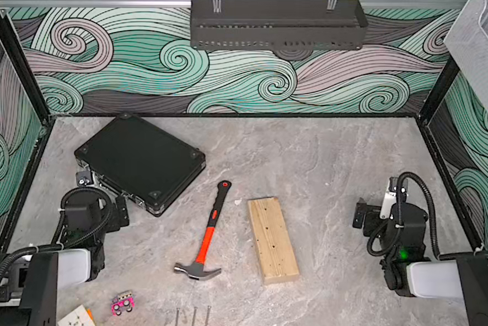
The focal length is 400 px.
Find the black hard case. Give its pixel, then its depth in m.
(130, 154), 1.059 m
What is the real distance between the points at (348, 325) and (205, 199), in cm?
43.5
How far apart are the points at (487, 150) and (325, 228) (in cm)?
45.7
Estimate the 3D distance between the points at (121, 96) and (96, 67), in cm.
12.9
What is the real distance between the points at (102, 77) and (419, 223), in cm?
89.3
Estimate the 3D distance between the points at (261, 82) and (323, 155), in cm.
28.2
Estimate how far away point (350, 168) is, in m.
1.109
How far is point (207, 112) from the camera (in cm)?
127.1
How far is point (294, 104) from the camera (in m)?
1.253
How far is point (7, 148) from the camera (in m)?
1.074
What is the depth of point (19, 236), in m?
0.974
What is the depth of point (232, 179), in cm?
107.9
